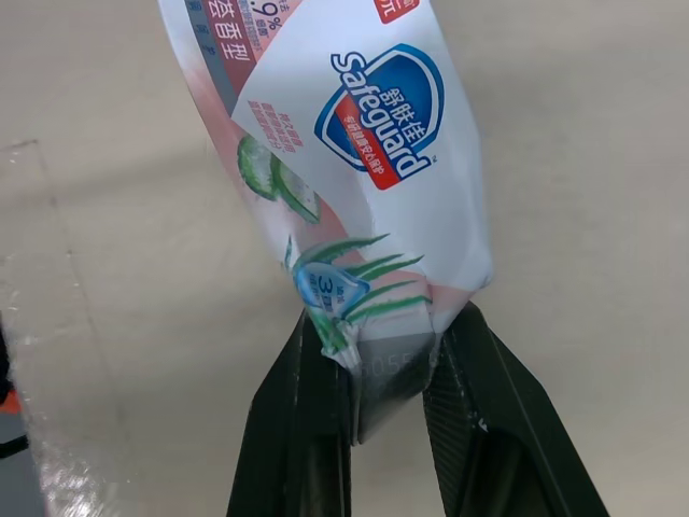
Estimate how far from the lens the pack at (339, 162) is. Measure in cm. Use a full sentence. Seen from the camera, the pack at (339, 162) lies at a depth of 8.0 cm.
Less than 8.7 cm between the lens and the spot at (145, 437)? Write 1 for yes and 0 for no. 0
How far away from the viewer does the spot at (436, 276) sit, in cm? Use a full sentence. The z-distance from the camera to the spot at (436, 276) is 7.1 cm.
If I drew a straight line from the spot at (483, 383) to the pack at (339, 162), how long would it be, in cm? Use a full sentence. The spot at (483, 383) and the pack at (339, 162) sit about 4.6 cm from each other.
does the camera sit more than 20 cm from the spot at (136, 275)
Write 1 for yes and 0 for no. 0
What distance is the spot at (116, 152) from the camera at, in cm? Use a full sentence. Measured from the camera, the spot at (116, 152) is 13.0 cm away.
